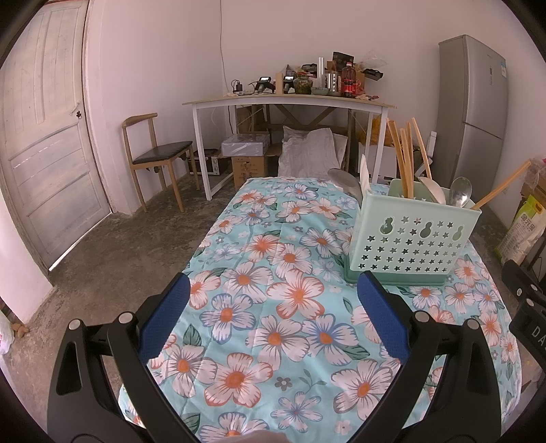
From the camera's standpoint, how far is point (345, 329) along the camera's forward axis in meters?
0.218

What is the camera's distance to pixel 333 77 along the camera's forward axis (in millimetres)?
1181

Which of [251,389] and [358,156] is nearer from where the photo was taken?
[251,389]

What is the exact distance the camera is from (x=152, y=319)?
6.5 cm

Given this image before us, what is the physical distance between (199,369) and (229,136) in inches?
100.10

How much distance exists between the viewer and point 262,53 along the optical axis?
186.3 cm

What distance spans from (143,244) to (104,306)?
48.5 centimetres

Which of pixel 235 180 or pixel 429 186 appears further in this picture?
pixel 235 180

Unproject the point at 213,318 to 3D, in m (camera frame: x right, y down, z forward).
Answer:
(-0.075, 0.126, 0.231)

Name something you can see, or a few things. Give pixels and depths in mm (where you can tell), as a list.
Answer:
- door (44, 136)
- wooden chair (154, 157): 1229 mm
- metal ladle (343, 181): 286 mm
- white desk (291, 100): 986 mm

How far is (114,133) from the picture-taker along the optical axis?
110.8 cm

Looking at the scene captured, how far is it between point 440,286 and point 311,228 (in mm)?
255

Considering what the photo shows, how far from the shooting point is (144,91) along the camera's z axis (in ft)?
4.054

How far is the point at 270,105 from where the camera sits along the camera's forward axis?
6.816ft

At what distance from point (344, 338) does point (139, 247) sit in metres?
1.269

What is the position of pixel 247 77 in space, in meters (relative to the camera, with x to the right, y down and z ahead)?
(-0.319, -1.653, 2.075)

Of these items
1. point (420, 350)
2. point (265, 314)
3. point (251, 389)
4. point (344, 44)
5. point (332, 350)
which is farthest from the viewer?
point (344, 44)

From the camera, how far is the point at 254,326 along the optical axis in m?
0.225
